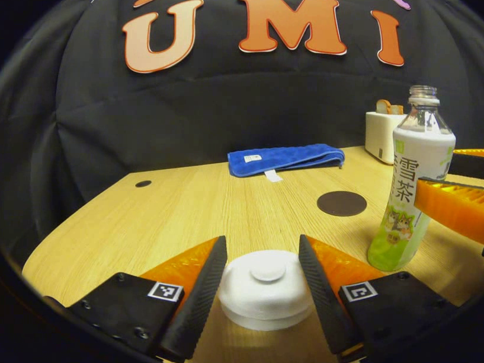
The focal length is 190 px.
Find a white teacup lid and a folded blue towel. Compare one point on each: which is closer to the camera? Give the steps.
White teacup lid: at (266, 291), depth: about 10.3 cm
Folded blue towel: at (287, 159), depth: about 58.6 cm
Depths: 10.3 < 58.6
Closer: white teacup lid
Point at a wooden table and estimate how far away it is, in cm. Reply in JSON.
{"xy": [189, 212], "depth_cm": 37.1}
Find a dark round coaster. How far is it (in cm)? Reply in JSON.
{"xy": [342, 204], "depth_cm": 33.6}
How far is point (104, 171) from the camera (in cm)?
57.0
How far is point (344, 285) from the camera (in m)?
0.065
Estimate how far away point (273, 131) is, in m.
0.646
